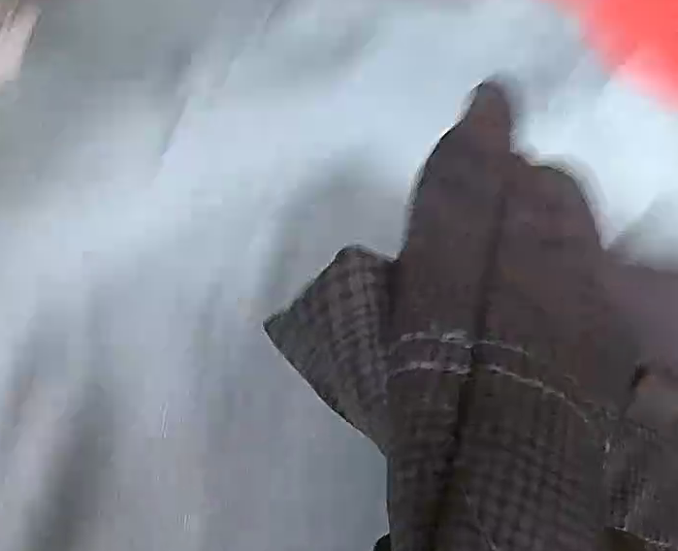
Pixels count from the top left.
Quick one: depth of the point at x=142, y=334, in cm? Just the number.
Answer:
24.6
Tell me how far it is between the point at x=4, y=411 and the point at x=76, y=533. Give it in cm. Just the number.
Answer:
6.0
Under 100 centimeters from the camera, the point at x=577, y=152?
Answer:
yes
